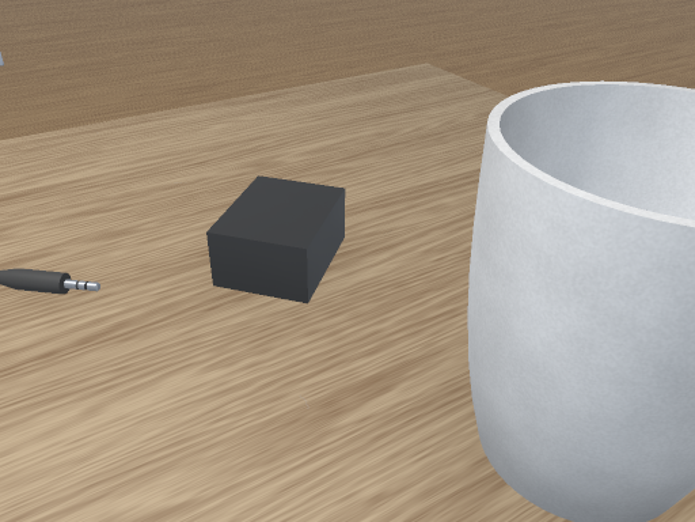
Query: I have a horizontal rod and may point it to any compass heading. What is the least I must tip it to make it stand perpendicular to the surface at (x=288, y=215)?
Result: About 90°
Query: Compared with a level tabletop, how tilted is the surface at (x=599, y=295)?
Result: About 89°
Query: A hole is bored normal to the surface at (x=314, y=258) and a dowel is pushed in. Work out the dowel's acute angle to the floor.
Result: About 0°
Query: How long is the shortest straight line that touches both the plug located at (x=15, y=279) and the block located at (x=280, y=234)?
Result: About 43 millimeters
